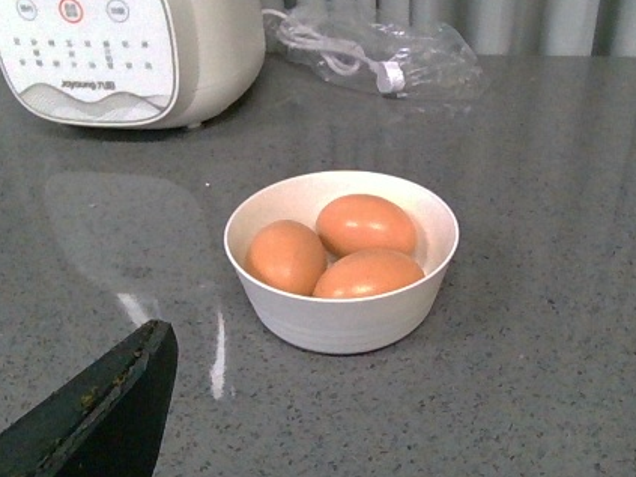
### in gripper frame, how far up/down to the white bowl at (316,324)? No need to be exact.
The gripper should go 5 inches down.

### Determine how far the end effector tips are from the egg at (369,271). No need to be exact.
Distance is 7 inches.

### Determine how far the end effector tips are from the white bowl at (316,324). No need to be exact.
Distance is 7 inches.

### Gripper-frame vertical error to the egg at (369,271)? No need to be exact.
The gripper should go 4 inches down.

